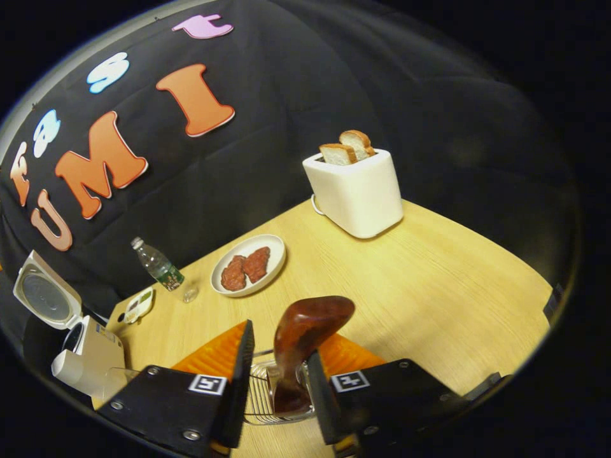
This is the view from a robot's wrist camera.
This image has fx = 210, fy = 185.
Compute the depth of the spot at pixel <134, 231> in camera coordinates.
0.517 meters

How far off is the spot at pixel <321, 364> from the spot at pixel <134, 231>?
0.739 meters

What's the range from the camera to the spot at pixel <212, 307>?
0.380 meters

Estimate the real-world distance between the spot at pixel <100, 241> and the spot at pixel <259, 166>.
0.681 meters

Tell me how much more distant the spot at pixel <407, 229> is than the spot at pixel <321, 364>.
0.279 meters

